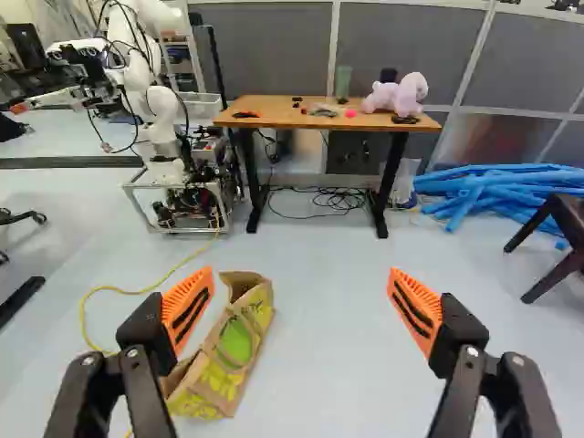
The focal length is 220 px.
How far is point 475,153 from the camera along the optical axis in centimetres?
165.6

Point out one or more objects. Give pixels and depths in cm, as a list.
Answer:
- yellow-green bag [233, 350]: 78.0 cm
- pink-purple plush toy [397, 94]: 104.0 cm
- wooden table [265, 111]: 109.0 cm

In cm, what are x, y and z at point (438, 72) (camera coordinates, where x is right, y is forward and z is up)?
(85.0, 133.5, 97.4)

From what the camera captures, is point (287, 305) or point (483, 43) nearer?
point (287, 305)

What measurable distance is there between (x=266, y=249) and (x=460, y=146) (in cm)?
161.5

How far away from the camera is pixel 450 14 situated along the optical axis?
45.58 inches

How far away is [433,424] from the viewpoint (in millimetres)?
81

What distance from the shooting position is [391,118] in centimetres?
107.7

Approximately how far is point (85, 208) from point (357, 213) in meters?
2.102

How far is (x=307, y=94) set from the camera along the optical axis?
140.5cm

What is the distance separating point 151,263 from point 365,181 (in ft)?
5.176

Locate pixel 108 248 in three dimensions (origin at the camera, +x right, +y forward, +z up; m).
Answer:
(-1.205, 1.345, -0.120)

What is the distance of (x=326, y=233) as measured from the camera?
4.706ft

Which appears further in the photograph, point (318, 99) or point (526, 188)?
point (526, 188)

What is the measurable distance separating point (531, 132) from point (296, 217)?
180.8 cm

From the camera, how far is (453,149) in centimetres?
164.3

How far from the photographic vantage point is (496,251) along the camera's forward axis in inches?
52.98

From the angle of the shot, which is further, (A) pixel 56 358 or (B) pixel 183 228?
(B) pixel 183 228
